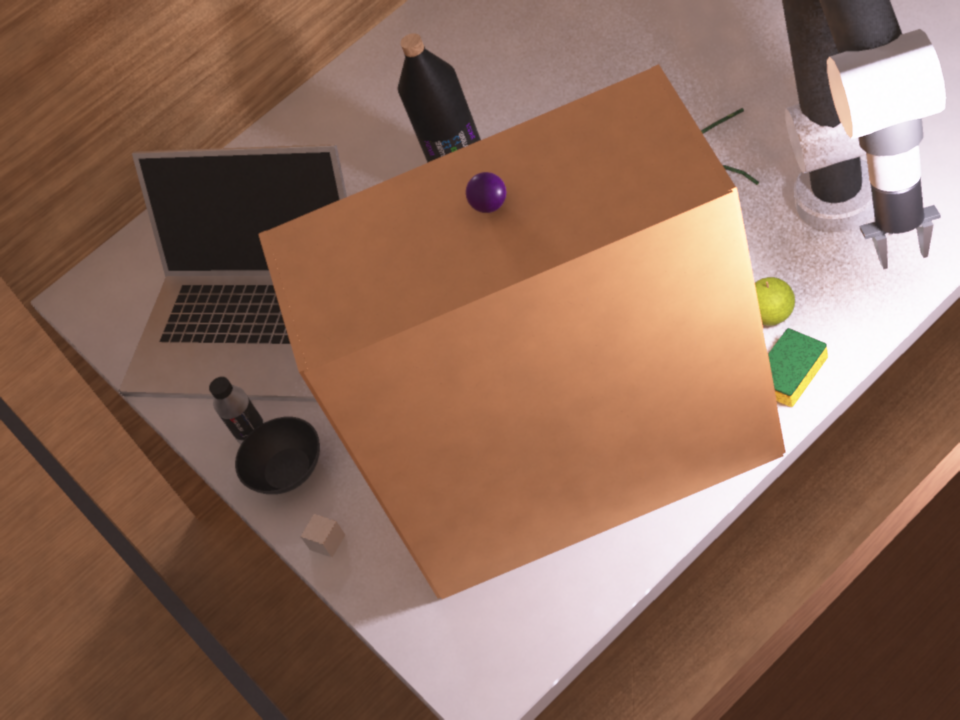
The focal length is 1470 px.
[request] Looking at this photo, what's the depth of the sponge at (795,364)?
[reply] Around 190 cm
[request] So how far away from us is the bottle at (234,408) in this picture?
[reply] Around 204 cm
[request] Let me check the distance from the sponge at (795,364) to the bowl at (278,455).
[reply] Around 72 cm
